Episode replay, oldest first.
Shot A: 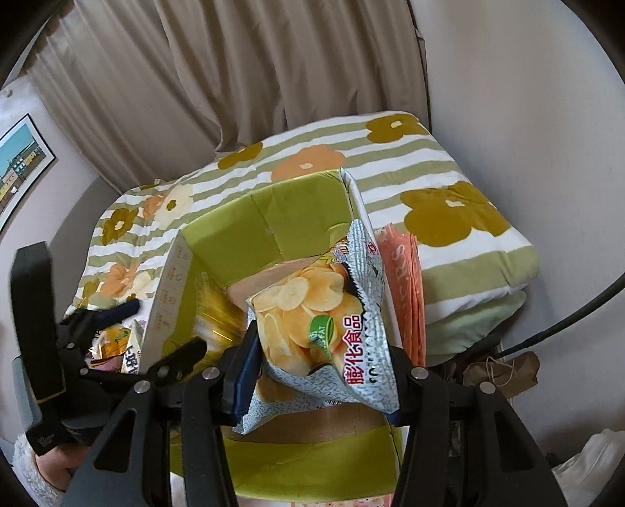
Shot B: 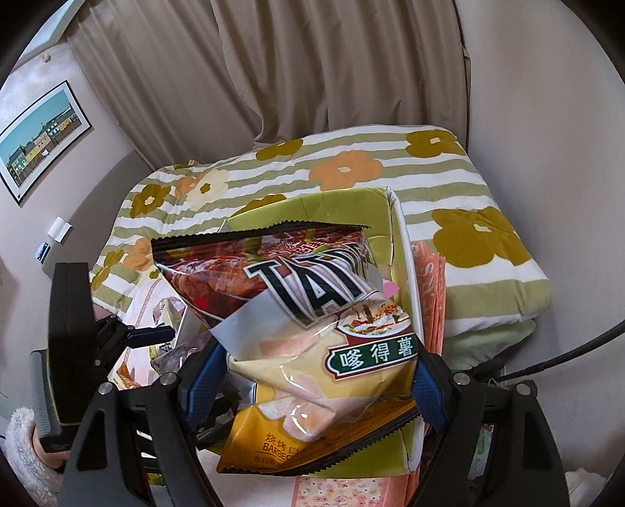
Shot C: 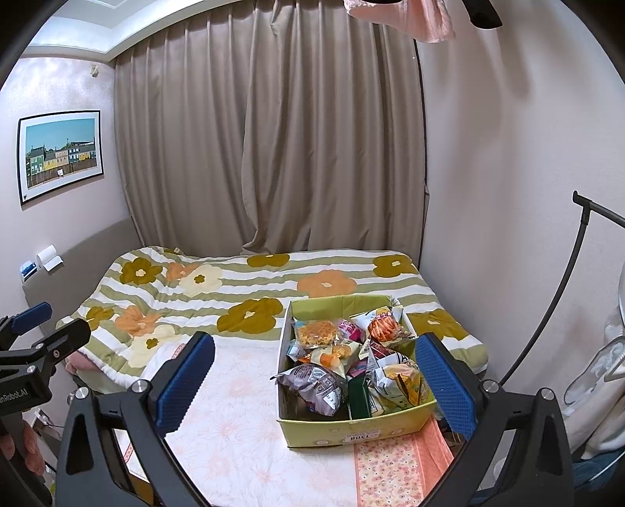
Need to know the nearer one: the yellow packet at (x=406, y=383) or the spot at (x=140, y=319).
The yellow packet at (x=406, y=383)
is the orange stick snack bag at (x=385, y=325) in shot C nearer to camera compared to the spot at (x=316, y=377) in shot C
No
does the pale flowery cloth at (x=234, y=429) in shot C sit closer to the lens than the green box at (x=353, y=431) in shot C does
No
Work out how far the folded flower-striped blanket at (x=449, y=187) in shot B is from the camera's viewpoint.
~25.2 inches
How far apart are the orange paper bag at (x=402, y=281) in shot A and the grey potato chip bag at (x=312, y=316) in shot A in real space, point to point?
~7.4 inches
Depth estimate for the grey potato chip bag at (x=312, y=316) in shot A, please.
~3.9 inches
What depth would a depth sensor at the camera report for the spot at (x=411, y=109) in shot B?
~39.5 inches
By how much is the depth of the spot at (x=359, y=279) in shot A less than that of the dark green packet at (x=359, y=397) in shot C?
8.5 inches
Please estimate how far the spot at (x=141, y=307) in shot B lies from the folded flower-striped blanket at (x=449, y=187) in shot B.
~37.3 inches
